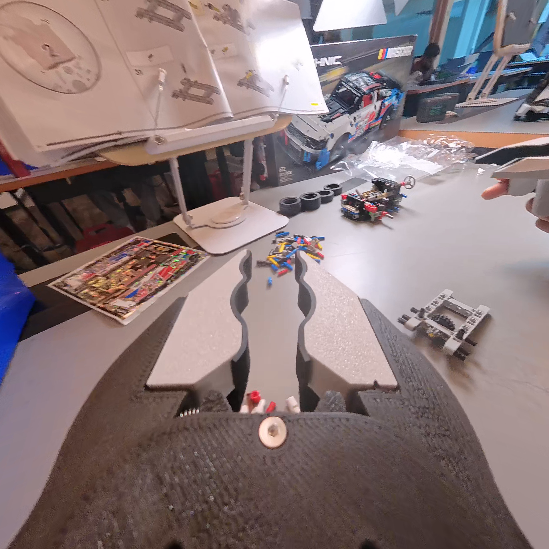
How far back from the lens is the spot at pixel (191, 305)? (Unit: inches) Approximately 3.6 inches.
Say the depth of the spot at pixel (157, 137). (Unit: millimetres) Approximately 292 millimetres.
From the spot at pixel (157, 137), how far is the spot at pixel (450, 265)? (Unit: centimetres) Approximately 40.7 centimetres.
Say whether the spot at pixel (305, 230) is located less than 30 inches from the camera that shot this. Yes.
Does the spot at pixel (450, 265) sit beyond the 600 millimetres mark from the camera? No.
